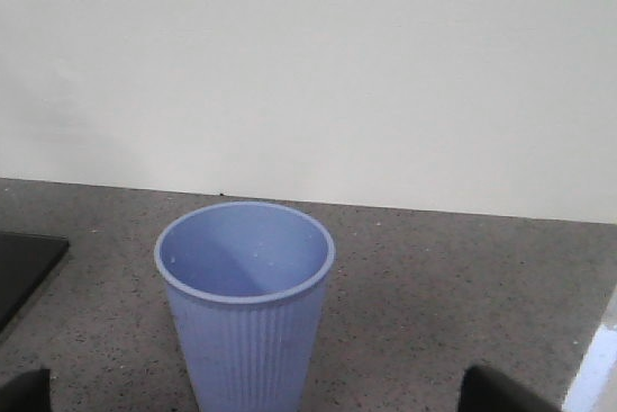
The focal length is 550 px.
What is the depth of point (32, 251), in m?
0.425
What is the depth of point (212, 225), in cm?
28.2
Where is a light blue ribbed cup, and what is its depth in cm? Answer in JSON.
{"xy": [243, 267], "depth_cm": 29.7}
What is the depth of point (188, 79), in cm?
46.0
